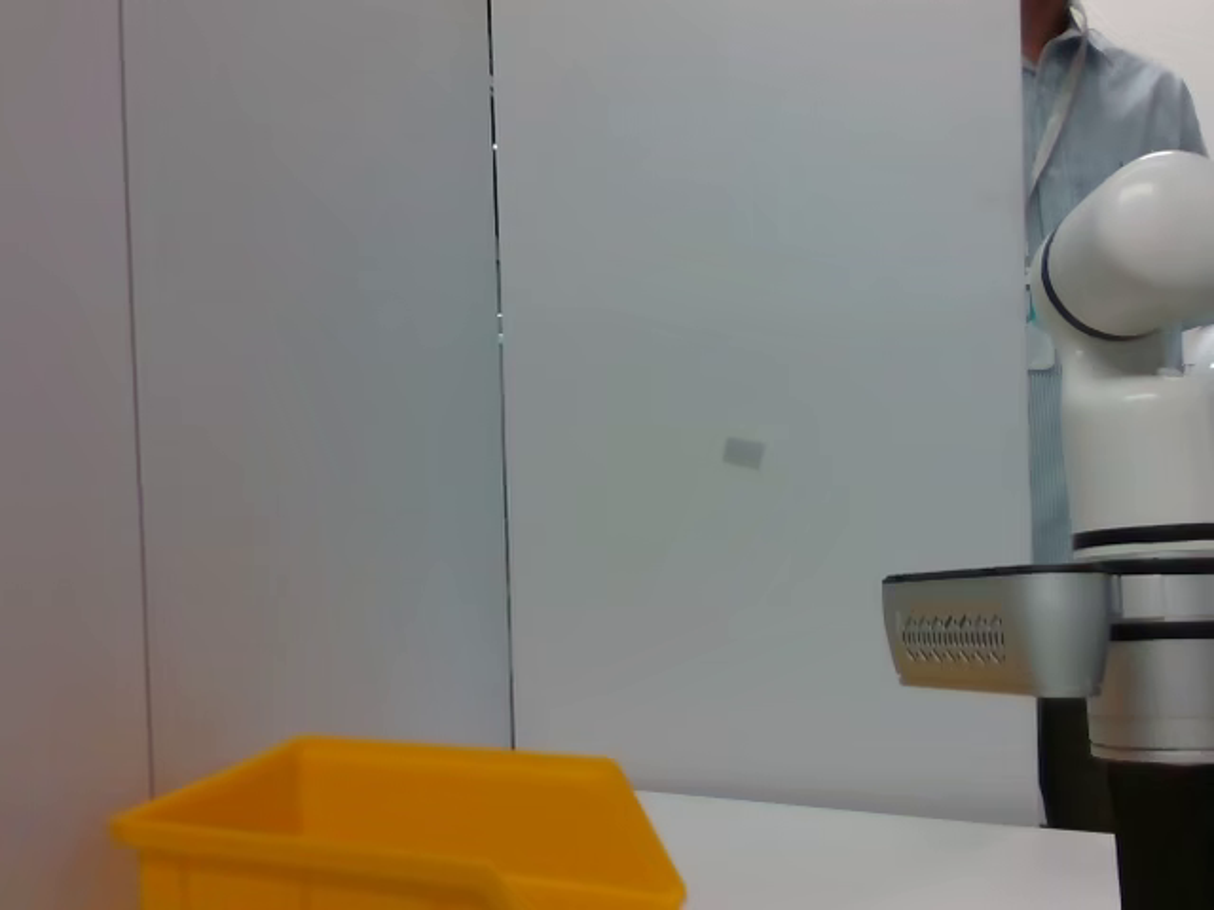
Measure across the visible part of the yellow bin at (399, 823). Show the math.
Physical span: about 24.0 cm
Opposite edges: (112, 823), (651, 823)
Span in pixels = 651 - 112 = 539 px
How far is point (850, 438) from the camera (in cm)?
85.4
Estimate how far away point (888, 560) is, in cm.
85.2
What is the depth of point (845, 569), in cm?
86.0
